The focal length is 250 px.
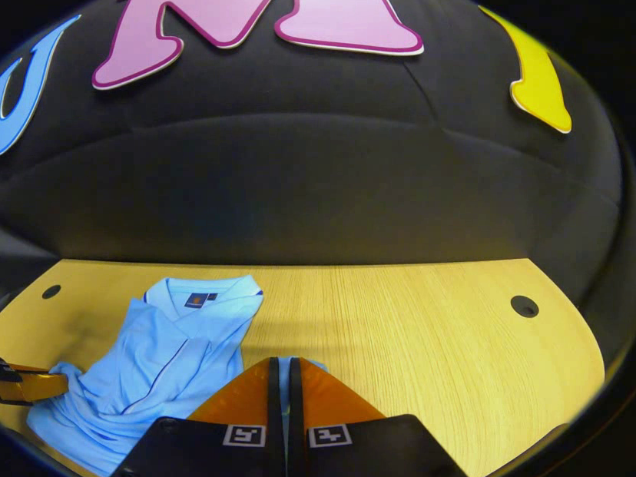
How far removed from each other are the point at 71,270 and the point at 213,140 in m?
0.477

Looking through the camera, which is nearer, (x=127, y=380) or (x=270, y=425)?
(x=270, y=425)

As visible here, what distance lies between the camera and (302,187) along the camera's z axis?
0.918ft

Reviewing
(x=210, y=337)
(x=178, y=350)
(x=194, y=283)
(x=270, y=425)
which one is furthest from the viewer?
(x=194, y=283)

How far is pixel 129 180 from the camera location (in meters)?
0.249

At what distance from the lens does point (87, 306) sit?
0.249 m

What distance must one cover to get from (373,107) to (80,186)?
426 mm

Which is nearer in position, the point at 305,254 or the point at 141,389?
the point at 141,389

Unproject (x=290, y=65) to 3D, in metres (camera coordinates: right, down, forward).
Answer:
(-0.018, -0.194, 0.185)

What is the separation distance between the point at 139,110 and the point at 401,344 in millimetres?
420

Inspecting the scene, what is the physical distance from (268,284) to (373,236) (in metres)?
0.165

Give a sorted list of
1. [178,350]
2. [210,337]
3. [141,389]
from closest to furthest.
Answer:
1. [141,389]
2. [178,350]
3. [210,337]

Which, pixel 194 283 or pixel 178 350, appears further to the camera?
pixel 194 283

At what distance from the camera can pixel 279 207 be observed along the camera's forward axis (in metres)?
0.298

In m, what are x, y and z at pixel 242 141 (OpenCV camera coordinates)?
(-0.077, -0.120, 0.237)

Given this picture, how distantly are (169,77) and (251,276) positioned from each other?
12.78 inches

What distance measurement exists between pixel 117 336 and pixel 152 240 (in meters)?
0.184

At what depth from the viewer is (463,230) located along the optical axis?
1.080 feet

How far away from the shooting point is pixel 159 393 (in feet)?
0.493

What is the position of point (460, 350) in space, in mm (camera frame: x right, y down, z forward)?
(166, 136, 216)

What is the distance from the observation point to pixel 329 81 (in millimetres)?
199

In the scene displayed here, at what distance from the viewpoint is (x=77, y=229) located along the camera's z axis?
11.25 inches

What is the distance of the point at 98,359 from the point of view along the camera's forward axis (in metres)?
0.171
